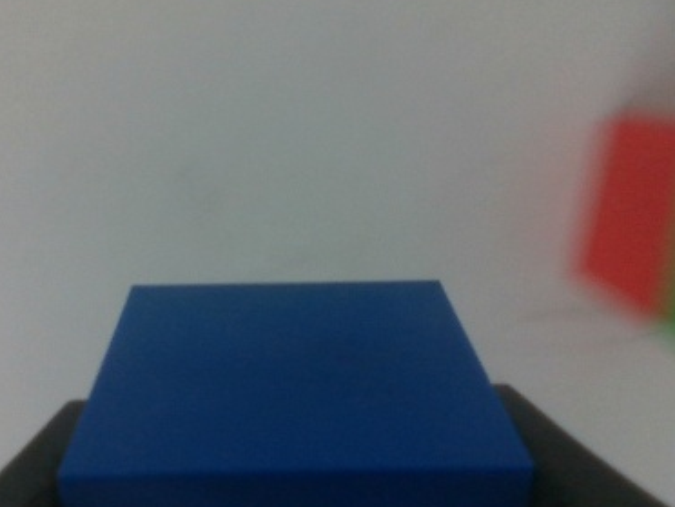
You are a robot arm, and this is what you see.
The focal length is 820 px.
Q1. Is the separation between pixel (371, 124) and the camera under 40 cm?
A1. yep

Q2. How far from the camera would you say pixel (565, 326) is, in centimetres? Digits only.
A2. 26.4

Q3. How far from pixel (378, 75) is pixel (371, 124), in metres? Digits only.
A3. 0.014

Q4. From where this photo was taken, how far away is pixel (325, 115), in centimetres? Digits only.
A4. 23.2

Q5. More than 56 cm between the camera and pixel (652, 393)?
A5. nope

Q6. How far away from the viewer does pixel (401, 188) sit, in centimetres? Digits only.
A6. 24.2

